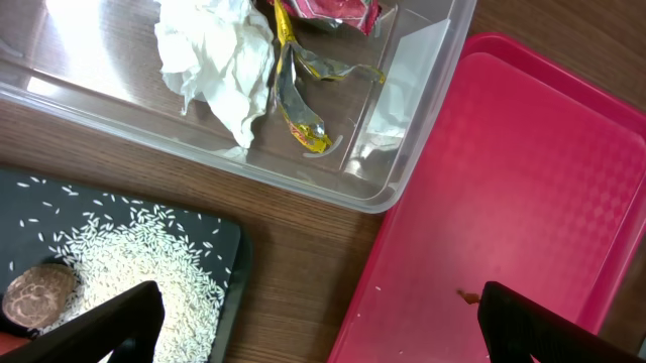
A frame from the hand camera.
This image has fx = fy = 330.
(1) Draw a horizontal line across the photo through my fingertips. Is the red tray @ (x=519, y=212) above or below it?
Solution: In the photo, the red tray @ (x=519, y=212) is above the fingertips.
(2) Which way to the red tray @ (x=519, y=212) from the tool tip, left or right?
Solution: The red tray lies to the gripper's right.
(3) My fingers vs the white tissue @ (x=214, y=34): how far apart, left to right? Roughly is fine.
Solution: Seen from the wrist camera, the white tissue is offset from the fingertips by 3 in to the left.
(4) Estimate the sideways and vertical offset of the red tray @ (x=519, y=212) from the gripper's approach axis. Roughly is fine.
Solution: To line the gripper up with the red tray @ (x=519, y=212) in its own frame, it should move 8 in to the right and 4 in down.
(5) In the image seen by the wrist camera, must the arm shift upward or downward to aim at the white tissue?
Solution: Judging by the wrist camera, the tool tip reaches alignment with the white tissue by moving up.
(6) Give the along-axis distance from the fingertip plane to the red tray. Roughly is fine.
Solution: Along where the gripper points, the separation between its tips and the red tray is 9 in.
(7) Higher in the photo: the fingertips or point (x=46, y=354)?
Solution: In the photo, the fingertips appear higher than point (x=46, y=354).
